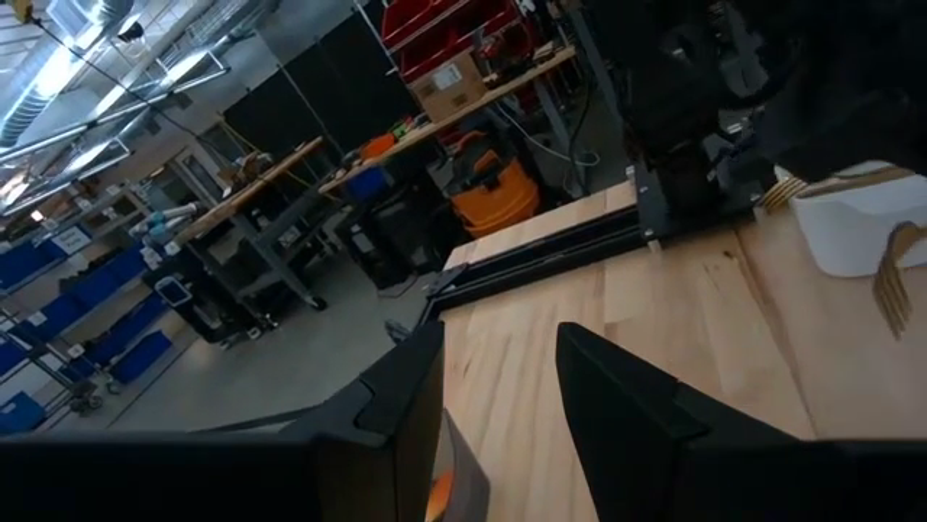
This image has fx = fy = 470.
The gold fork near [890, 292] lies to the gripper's right.
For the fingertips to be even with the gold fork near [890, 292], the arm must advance 8.5in.
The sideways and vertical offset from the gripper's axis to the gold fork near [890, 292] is 11.7in to the right and 3.1in down.
